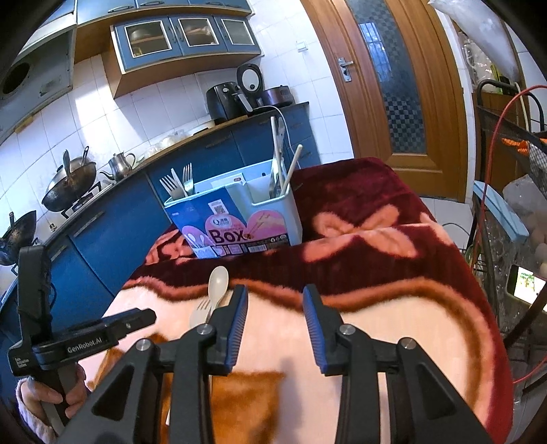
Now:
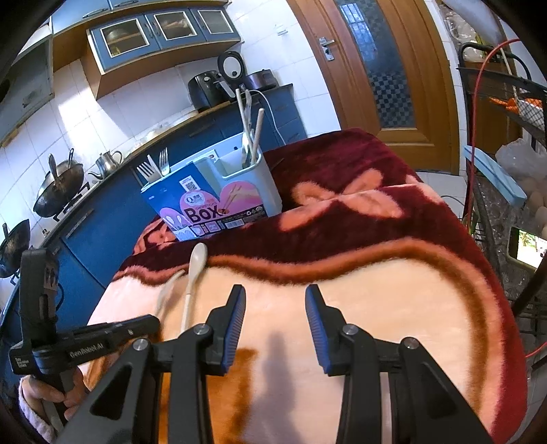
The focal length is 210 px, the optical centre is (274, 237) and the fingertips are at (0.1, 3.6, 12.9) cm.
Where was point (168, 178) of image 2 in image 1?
[197, 199]
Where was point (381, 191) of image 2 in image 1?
[398, 230]
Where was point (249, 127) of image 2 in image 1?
[280, 156]
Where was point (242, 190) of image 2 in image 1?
[270, 218]
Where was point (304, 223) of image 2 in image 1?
[327, 256]
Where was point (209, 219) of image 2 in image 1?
[232, 241]
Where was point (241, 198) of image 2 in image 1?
[267, 225]
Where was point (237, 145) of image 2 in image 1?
[265, 171]
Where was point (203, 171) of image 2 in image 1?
[233, 197]
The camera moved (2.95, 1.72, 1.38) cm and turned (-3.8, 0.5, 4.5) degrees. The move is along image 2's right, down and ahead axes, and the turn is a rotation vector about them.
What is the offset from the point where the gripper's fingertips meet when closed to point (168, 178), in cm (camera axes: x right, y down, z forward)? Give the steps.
Same point in image 1: (197, 199)
Lens distortion: too large to triangulate
Depth by eye: about 23.8 cm
Right of the camera: about -13.5 cm
Down from the camera: about -7.5 cm
From the fingertips = (right, down, depth) - fingertips = (-13.5, -7.5, 23.8) - (0.1, 3.6, 12.9) = (-13.6, -11.1, 10.9) cm
Between the fingers? no
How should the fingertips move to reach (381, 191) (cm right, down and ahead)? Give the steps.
Same point in image 1: (398, 230)
Lens distortion: too large to triangulate
Depth by eye: about 22.1 cm
Right of the camera: about 12.6 cm
Down from the camera: about -5.4 cm
From the fingertips = (right, down, depth) - fingertips = (12.6, -5.4, 22.1) - (0.1, 3.6, 12.9) = (12.5, -9.0, 9.2) cm
Between the fingers? no
